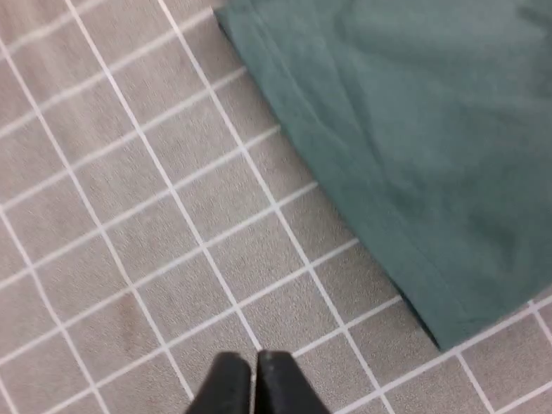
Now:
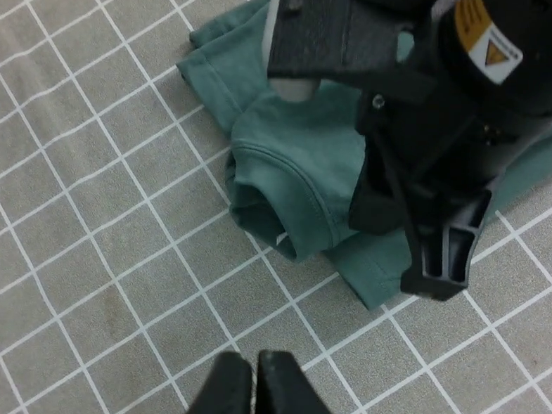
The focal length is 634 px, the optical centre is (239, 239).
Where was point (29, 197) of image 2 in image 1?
[22, 174]
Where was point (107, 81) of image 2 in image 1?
[120, 24]
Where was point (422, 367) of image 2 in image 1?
[489, 413]
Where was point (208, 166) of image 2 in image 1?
[248, 152]
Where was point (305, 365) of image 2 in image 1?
[354, 403]
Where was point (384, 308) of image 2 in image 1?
[452, 342]
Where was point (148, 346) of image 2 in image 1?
[170, 367]
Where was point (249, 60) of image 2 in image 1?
[307, 10]
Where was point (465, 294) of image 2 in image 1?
[546, 332]
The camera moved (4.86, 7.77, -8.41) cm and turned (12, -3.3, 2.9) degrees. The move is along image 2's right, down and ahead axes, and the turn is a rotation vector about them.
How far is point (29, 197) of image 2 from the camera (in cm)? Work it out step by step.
In image 1: (22, 174)
Lens distortion: small
With the camera's turn undone = (22, 174) rotated by (-12, 3.3, -2.9) degrees = (62, 317)
Disparity in y = 317 - 197 = 120 px
Pixels from centre = 317 - 239 = 78 px
Depth = (focal length * move down - pixels from centre * move ahead) / disparity = (634 * 7.77 - 78 * (-8.41)) / 120 = (4926.18 - (-655.98)) / 120 = 5582.16 / 120 = 46.5 cm
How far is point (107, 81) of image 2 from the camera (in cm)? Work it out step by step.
In image 1: (120, 24)
Lens distortion: small
With the camera's turn undone = (120, 24) rotated by (-12, 3.3, -2.9) degrees = (155, 170)
Disparity in y = 170 - 81 = 89 px
Pixels from centre = 170 - 239 = -69 px
Depth = (focal length * move down - pixels from centre * move ahead) / disparity = (634 * 7.77 - (-69) * (-8.41)) / 89 = (4926.18 - 580.29) / 89 = 4345.89 / 89 = 48.8 cm
